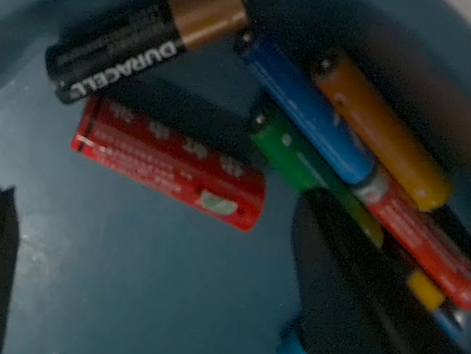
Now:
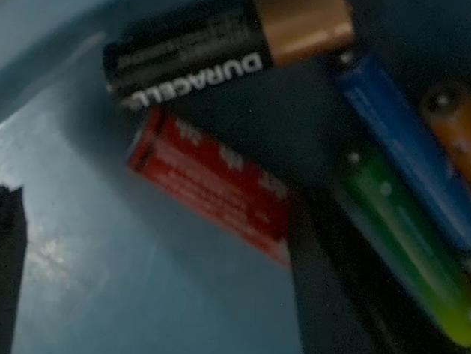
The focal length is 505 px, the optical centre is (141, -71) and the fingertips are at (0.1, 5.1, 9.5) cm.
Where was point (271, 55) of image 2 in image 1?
[182, 42]
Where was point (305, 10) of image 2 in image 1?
[207, 3]
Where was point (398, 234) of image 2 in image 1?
[300, 175]
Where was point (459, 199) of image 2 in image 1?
[345, 142]
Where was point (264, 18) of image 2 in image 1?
[175, 11]
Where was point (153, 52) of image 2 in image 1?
[86, 49]
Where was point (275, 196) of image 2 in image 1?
[196, 157]
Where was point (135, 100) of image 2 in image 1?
[74, 90]
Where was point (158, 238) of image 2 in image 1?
[107, 206]
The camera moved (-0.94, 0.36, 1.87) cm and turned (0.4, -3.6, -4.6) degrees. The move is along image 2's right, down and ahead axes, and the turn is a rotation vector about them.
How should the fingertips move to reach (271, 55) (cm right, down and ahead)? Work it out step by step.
Same point in image 1: (182, 42)
Lens distortion: small
Corrected for the turn = (182, 42) rotated by (-0.4, 3.6, 4.6) degrees = (205, 51)
Shift in x = 205 − 271 = -66 px
Pixels from centre = 205 − 141 = 64 px
Depth = (focal length × move right − pixels from centre × move ahead) ÷ shift = (505 × (-0.94) − 64 × 1.87) ÷ (-66) = (-474.7 − 119.68) ÷ (-66) = -594.38 ÷ (-66) = 9.0 cm
Right of the camera ≈ 2.3 cm
Down from the camera ≈ 2.1 cm
Offset = (right, down, depth) − fingertips = (2.3, 2.1, 9.0) − (0.1, 5.1, 9.5) = (2.2, -3.0, -0.5) cm
Would closing now pinch that exact spot? no
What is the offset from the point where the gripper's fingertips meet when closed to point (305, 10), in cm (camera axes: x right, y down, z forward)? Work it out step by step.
Same point in image 1: (207, 3)
Lens distortion: small
Corrected for the turn = (207, 3) rotated by (-0.4, 3.6, 4.6) degrees = (233, 14)
Shift in x = 233 − 305 = -72 px
Pixels from centre = 233 − 141 = 92 px
Depth = (focal length × move right − pixels from centre × move ahead) ÷ shift = (505 × (-0.94) − 92 × 1.87) ÷ (-72) = (-474.7 − 172.04) ÷ (-72) = -646.74 ÷ (-72) = 9.0 cm
Right of the camera = (x − centre x) × depth ÷ focal length = (305 − 141) × 9.0 ÷ 505 = 2.9 cm
Down from the camera = (y − centre y) × depth ÷ focal length = (10 − (-71)) × 9.0 ÷ 505 = 1.4 cm
Offset = (right, down, depth) − fingertips = (2.9, 1.4, 9.0) − (0.1, 5.1, 9.5) = (2.8, -3.7, -0.5) cm
Would closing now pinch that exact spot? no
